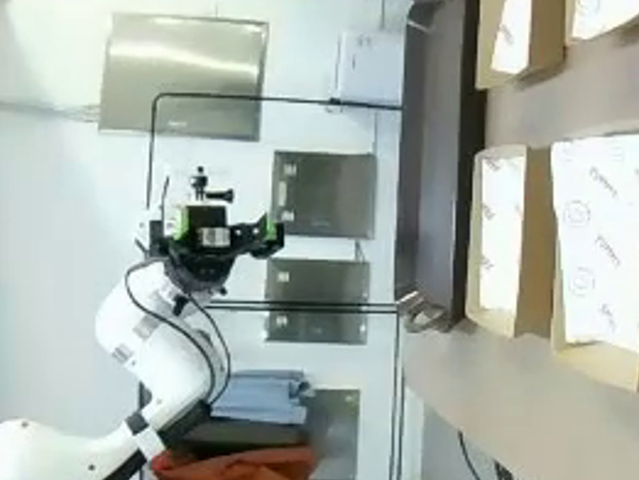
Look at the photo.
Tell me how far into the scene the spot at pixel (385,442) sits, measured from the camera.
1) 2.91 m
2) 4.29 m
2
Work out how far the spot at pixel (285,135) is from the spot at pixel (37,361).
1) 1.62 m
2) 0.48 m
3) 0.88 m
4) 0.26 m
1
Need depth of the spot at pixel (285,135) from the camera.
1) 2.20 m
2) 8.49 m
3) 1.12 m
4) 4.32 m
4
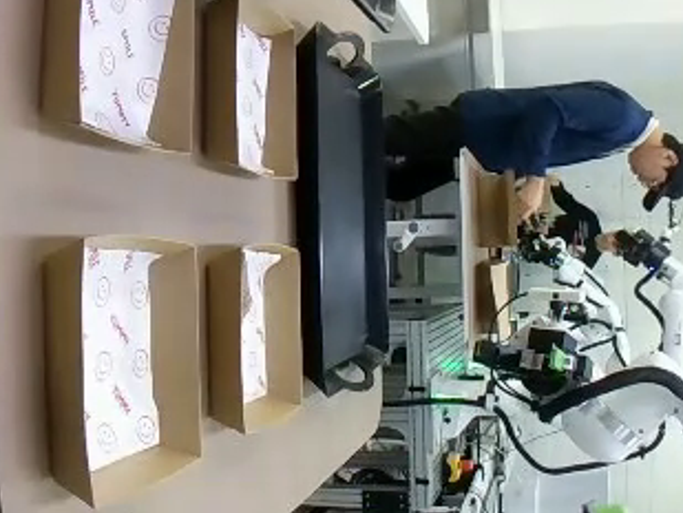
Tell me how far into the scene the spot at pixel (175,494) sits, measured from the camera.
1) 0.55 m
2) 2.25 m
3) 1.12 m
1
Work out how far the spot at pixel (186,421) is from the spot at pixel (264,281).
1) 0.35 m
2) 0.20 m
2
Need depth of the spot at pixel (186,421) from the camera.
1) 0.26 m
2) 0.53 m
2
